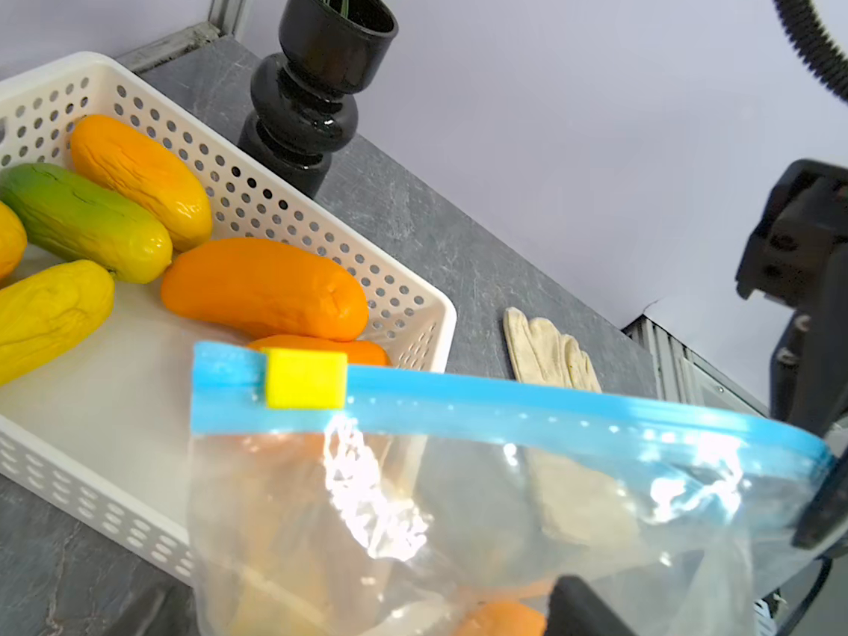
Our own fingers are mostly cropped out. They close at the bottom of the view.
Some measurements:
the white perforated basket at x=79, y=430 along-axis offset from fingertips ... 0.183 meters
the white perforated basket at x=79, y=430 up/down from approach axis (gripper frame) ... 0.104 meters down
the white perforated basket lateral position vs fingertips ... 0.168 meters to the left
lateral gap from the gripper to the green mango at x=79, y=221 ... 0.182 meters to the left
